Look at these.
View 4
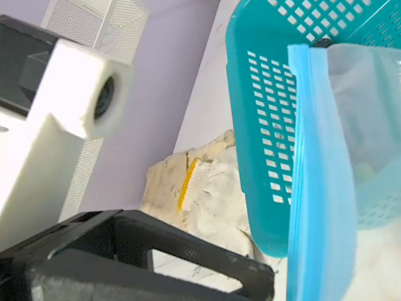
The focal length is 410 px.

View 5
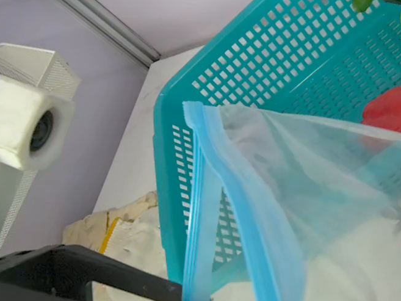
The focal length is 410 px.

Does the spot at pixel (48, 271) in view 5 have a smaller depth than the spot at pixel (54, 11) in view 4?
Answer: Yes.
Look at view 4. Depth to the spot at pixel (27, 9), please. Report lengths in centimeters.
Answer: 61.6 cm.
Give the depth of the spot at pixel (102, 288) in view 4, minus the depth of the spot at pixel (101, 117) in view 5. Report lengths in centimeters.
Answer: -65.3 cm.
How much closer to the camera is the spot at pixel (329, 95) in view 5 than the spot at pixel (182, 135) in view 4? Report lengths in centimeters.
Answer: 23.3 cm.
